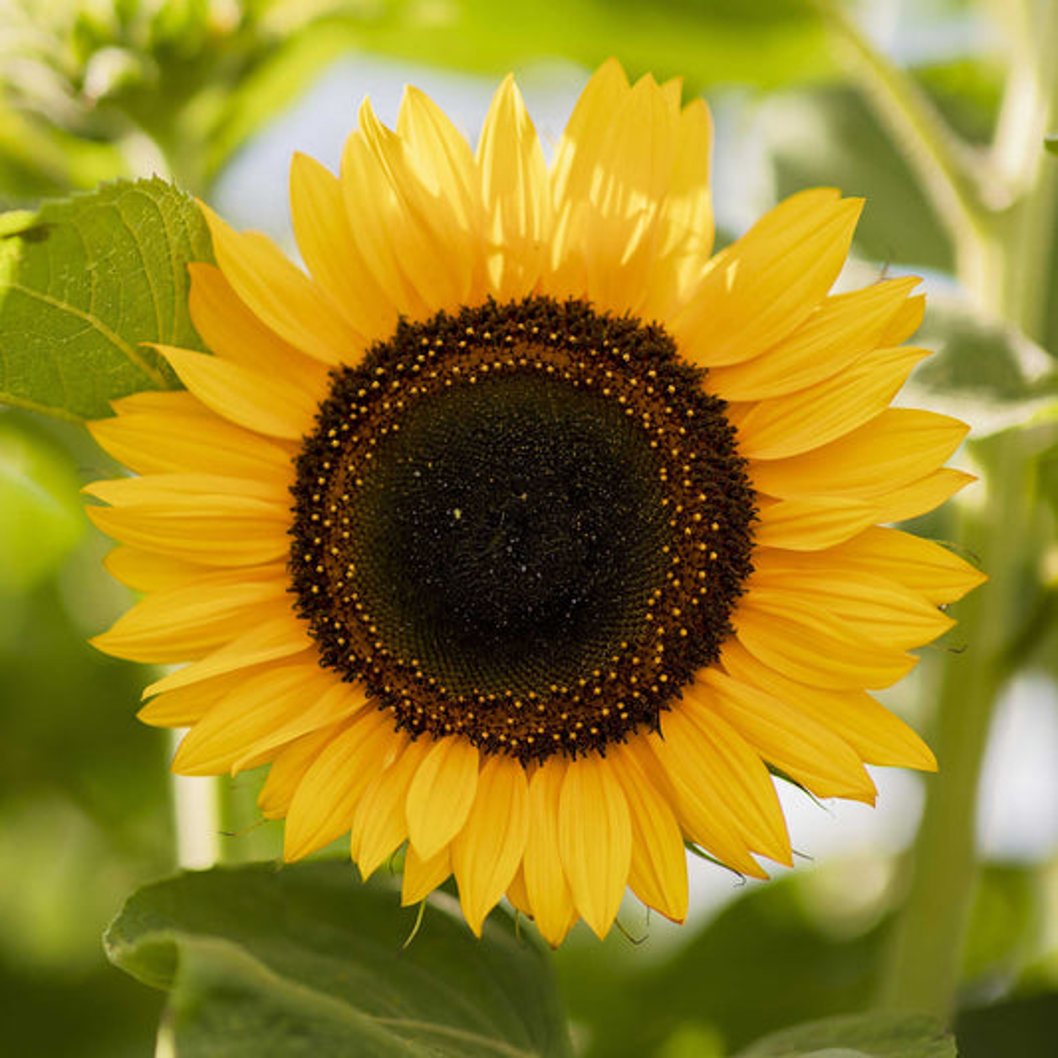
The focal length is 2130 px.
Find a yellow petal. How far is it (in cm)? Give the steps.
Position in the image: (618, 199)
Edge pixels: (592, 302), (650, 78)
Size in pixels = sqrt((650 - 592)^2 + (302 - 78)^2) = 231 px
Physical size: about 4.0 cm
Distance = focal length * physical size / size in pixels = 2130 * 4.0 / 231 = 36.9 cm
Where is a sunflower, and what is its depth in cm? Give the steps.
Position in the image: (534, 515)
Edge pixels: (90, 491), (979, 578)
Size in pixels = sqrt((979 - 90)^2 + (578 - 491)^2) = 893 px
Physical size: about 16.0 cm
Distance = focal length * physical size / size in pixels = 2130 * 16.0 / 893 = 38.2 cm
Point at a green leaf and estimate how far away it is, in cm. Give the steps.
Position in the image: (332, 969)
Edge pixels: (106, 937), (558, 1009)
Size in pixels = sqrt((558 - 106)^2 + (1009 - 937)^2) = 458 px
Physical size: about 8.1 cm
Distance = focal length * physical size / size in pixels = 2130 * 8.1 / 458 = 37.7 cm
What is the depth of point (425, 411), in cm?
39.6
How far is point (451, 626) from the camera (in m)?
0.398
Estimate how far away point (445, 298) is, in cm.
38.7
